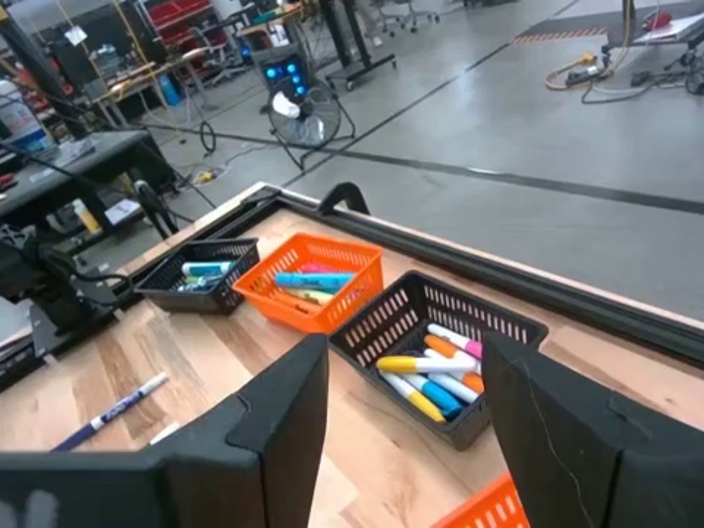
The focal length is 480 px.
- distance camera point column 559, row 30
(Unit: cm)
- 396.0 cm
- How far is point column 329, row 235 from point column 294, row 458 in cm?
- 61.7 cm
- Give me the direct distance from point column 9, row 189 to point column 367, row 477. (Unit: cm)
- 114.4 cm
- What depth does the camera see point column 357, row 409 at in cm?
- 41.3 cm
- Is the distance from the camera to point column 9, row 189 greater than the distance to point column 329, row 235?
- Yes
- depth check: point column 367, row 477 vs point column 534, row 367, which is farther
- Point column 367, row 477
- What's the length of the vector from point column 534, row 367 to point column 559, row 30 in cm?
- 468.3 cm
